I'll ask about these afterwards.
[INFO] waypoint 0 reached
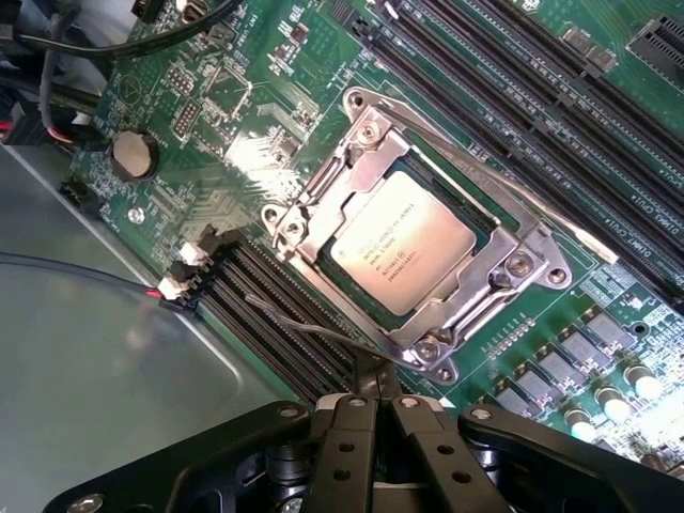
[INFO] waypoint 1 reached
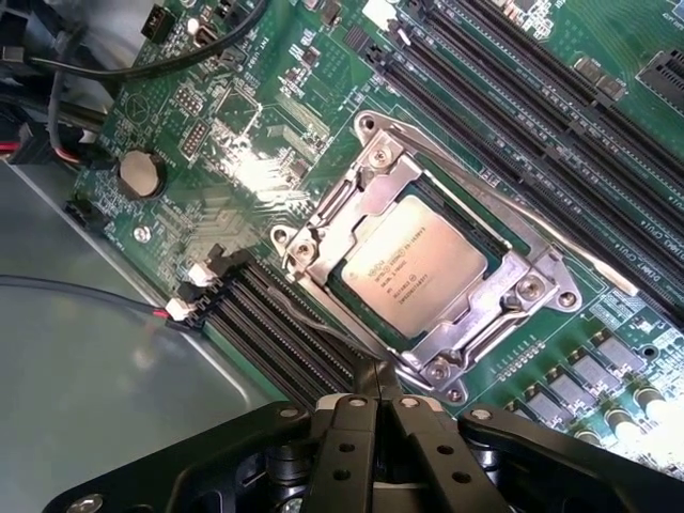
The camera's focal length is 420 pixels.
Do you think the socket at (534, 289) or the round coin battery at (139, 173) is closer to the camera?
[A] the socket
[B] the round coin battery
[A]
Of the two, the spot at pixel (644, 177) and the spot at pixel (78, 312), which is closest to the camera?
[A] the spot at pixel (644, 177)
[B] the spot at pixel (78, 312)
[A]
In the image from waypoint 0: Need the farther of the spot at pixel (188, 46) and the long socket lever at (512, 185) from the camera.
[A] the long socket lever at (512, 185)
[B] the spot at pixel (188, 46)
[B]
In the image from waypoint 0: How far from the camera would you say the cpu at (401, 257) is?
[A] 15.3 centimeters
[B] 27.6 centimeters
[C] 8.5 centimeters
[A]
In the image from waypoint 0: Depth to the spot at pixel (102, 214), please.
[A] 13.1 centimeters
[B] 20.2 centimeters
[B]
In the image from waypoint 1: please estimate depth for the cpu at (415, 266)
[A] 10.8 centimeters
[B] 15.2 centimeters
[B]
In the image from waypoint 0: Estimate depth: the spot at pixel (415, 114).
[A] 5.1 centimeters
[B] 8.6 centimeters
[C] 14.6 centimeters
[C]
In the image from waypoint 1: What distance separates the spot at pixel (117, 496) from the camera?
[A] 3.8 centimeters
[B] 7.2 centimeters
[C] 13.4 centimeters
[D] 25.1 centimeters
[B]
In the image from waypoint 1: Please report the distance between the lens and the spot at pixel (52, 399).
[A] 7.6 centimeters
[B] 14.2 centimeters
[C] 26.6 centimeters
[B]
